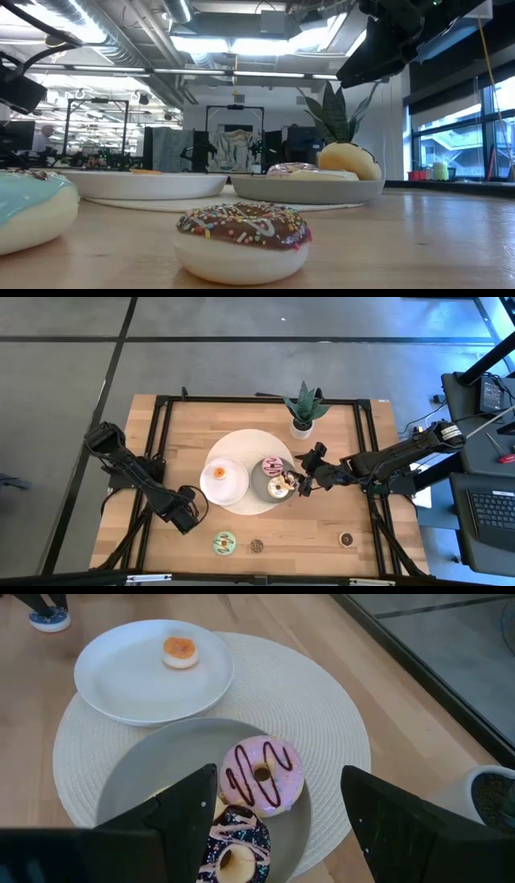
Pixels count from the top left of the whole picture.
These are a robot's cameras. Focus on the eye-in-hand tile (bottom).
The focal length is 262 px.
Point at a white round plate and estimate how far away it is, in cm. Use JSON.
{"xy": [121, 682], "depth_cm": 33.4}
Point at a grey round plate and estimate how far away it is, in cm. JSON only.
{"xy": [153, 767], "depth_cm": 26.4}
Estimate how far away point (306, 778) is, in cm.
28.6
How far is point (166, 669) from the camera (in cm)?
35.6
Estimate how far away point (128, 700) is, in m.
0.32
